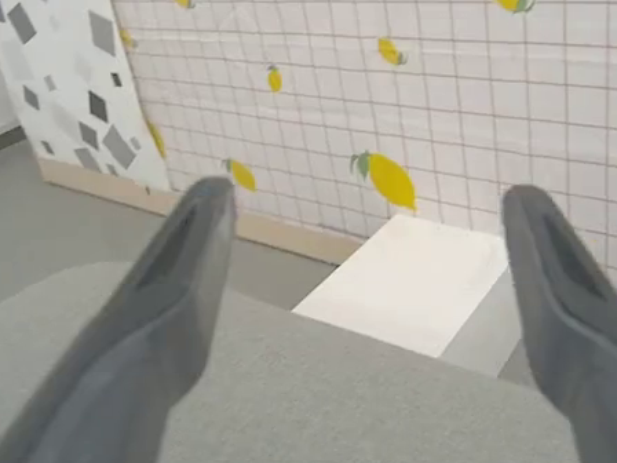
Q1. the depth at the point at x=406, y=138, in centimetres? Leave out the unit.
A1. 99.4

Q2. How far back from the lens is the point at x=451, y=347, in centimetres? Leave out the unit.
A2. 81.4

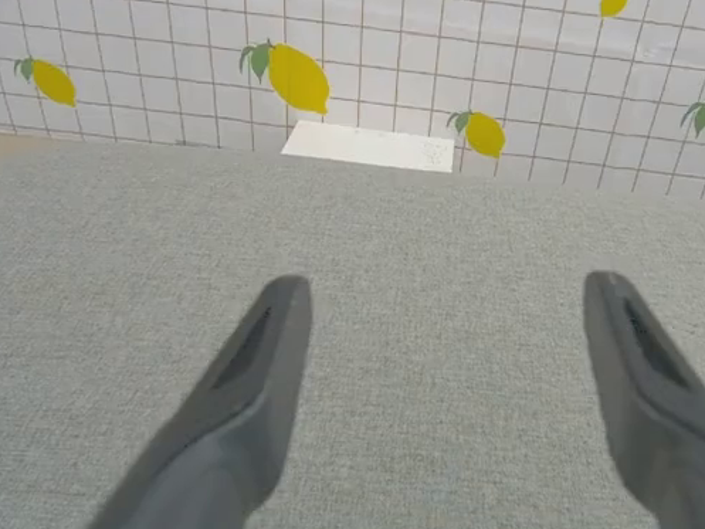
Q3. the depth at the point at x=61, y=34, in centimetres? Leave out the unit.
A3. 94.6

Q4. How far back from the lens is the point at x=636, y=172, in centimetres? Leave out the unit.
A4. 92.8

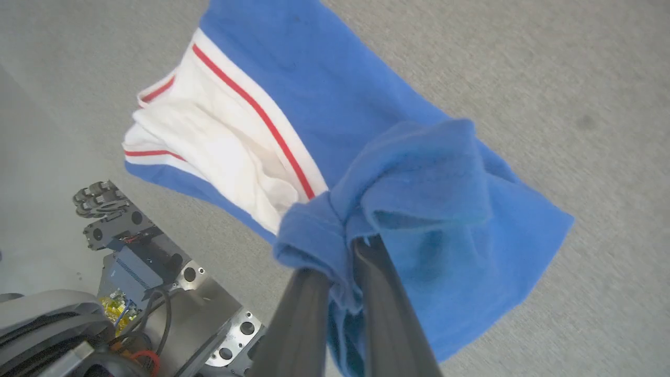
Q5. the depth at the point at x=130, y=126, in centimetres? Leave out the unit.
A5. 21.5

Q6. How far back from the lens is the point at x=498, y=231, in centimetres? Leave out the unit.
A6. 14.6

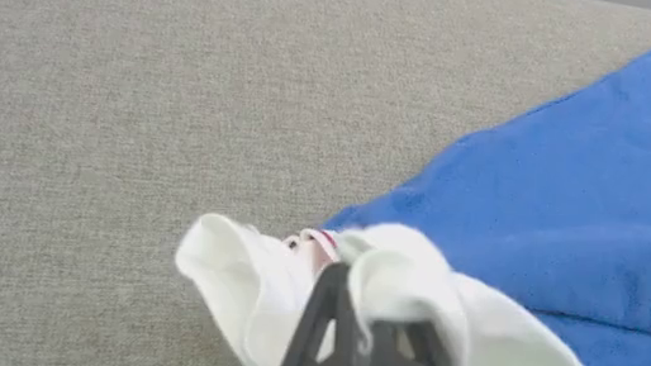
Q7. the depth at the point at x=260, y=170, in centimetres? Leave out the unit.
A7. 23.4

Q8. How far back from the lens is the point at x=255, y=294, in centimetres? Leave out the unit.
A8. 13.0

